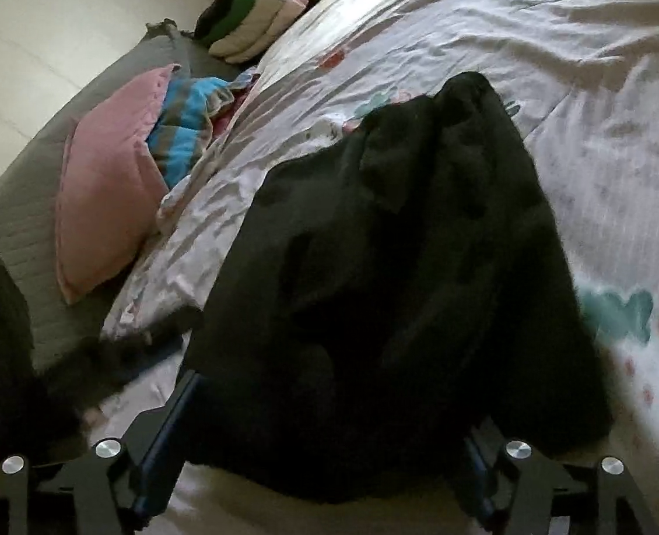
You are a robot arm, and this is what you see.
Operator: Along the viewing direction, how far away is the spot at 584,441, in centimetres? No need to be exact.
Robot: It's 8 cm away.
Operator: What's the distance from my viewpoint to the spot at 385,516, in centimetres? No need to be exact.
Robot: It's roughly 11 cm from the lens.
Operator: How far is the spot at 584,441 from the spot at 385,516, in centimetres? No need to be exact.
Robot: Straight line: 8 cm.
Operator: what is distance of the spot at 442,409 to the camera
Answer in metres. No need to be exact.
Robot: That's 0.10 m.
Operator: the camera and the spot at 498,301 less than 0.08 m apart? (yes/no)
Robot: no
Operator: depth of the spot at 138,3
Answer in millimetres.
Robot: Roughly 1594 mm.
